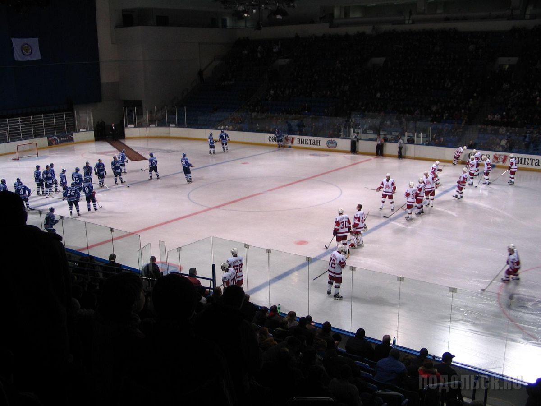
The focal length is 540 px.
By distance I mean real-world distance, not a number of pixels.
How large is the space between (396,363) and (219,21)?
38.1 metres

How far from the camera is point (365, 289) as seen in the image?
28.9 feet

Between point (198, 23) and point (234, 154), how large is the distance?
15.4m

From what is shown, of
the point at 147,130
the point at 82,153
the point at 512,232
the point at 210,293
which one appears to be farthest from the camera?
the point at 147,130

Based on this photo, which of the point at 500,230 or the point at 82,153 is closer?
the point at 500,230

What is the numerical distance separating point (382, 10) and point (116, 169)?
22.7 m

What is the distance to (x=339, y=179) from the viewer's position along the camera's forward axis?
21047mm

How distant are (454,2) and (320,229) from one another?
79.2 ft

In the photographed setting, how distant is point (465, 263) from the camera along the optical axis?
40.2ft

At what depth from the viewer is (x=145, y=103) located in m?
35.1

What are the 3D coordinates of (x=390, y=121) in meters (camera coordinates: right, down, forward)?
(5.73, -3.89, 26.06)

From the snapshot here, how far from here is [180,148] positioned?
2933cm

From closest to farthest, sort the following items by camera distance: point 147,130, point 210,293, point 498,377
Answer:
point 498,377 < point 210,293 < point 147,130

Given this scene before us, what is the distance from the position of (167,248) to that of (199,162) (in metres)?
12.2

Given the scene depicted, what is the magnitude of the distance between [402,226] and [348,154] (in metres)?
12.0

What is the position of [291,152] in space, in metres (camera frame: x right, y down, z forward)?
(1.05, -2.59, 27.83)

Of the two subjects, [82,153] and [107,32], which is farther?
[107,32]

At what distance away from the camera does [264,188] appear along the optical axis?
19719mm

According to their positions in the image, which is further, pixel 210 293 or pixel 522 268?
pixel 522 268

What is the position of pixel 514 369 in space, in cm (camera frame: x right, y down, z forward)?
(331, 226, 739)

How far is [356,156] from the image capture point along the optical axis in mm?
26359

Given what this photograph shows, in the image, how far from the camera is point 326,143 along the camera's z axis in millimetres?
27969

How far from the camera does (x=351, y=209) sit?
16.6 meters
